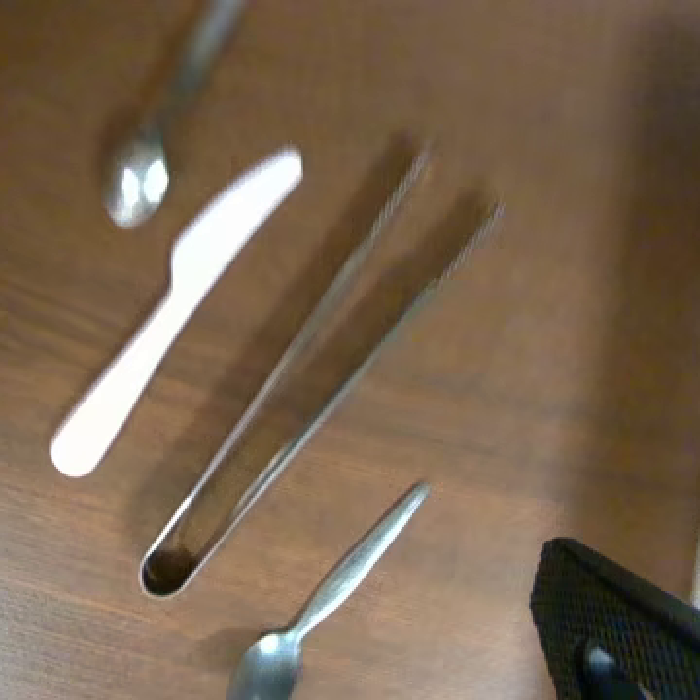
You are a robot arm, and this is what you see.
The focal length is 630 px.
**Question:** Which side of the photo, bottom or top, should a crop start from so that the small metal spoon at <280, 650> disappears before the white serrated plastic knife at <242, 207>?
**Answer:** bottom

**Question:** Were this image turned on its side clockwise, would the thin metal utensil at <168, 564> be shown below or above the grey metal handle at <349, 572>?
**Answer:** above

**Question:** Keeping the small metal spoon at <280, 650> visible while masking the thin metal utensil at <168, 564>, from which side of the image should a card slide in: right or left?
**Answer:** left

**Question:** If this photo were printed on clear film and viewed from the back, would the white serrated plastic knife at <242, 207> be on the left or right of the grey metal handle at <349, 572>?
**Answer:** right

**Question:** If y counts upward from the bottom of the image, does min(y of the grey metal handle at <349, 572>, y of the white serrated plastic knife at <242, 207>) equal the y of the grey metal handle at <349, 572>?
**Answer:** yes

